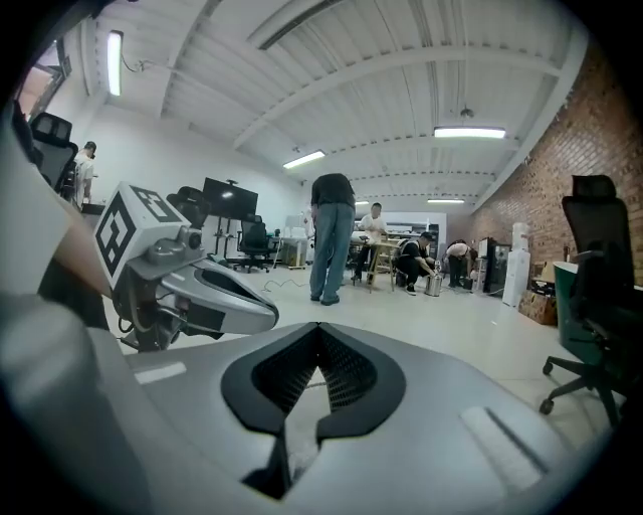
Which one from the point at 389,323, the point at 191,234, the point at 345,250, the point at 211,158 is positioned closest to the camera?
the point at 191,234

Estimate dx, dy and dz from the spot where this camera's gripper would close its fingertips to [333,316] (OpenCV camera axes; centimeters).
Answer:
(10.5, 48.0, 110.8)

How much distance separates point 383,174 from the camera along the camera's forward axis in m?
3.968

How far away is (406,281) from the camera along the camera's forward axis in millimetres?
2583

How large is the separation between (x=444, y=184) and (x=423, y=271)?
3.205 m

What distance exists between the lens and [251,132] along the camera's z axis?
7.846ft

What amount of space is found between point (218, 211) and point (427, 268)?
13.300ft

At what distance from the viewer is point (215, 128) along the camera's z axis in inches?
90.83

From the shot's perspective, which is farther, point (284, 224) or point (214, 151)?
point (284, 224)

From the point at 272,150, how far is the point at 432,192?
5.071 meters

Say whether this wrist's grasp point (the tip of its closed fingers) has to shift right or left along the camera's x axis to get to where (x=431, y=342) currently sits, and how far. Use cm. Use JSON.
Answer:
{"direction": "right", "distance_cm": 75.2}

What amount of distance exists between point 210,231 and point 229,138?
224.0 cm

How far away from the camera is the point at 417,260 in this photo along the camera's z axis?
92.77 inches

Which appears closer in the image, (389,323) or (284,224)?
(389,323)

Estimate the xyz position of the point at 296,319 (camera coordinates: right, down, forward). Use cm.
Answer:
(-18.7, 50.8, 109.7)

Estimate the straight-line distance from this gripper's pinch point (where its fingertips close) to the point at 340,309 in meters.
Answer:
1.400

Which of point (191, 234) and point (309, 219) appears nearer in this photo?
point (191, 234)

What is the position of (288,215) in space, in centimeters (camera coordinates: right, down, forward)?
(-101.8, -116.7, 461.7)

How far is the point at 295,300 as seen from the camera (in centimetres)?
153.4

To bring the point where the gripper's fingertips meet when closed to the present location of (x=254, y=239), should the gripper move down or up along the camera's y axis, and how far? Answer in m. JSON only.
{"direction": "up", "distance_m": 0.329}

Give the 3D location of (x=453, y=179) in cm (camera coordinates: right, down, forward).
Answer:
(349.0, -193.8, 300.7)

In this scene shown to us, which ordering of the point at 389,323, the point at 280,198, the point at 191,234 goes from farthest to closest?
the point at 280,198, the point at 389,323, the point at 191,234

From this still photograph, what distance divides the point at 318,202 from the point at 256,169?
3.124m

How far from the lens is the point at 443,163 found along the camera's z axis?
273.6cm

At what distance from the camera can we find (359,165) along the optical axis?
3.716 metres

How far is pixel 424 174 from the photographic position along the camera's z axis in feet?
11.187

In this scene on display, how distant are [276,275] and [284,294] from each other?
1.133 m
